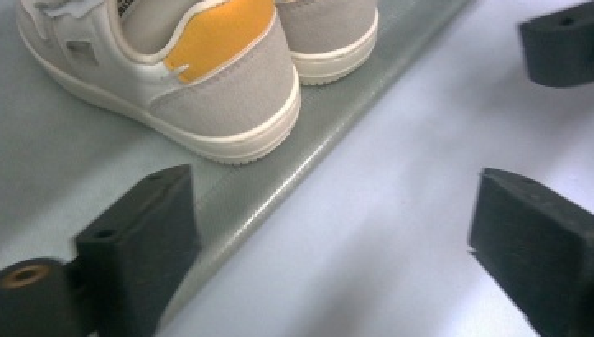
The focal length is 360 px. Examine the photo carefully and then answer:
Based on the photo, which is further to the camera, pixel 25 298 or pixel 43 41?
pixel 43 41

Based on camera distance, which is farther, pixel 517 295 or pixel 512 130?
pixel 512 130

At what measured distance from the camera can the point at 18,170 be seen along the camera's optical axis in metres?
0.169

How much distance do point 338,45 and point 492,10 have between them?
4.53 inches

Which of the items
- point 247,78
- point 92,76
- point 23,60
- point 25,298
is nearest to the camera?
point 25,298

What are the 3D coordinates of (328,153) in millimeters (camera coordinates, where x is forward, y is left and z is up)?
(168, -15, 7)

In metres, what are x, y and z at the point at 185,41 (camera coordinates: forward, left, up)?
(0.116, 0.036, 0.041)

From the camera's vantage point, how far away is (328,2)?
0.146 m

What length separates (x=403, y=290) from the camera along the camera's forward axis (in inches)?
5.48

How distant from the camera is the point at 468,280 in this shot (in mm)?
140

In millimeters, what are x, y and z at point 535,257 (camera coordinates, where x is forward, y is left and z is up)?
(73, -50, -19)

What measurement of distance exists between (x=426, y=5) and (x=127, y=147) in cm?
18.3

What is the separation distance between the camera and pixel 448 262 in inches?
5.66

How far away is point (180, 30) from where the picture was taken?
0.116 m

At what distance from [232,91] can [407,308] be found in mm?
105

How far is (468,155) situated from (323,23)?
90 mm

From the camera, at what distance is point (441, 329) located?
132 millimetres

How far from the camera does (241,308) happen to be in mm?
138

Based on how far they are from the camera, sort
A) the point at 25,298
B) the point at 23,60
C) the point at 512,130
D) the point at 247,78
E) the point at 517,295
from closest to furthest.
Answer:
the point at 25,298, the point at 517,295, the point at 247,78, the point at 512,130, the point at 23,60

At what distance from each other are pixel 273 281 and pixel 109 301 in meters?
0.082

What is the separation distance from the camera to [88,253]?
0.065 meters

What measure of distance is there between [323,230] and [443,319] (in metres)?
0.057

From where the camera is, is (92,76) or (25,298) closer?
(25,298)
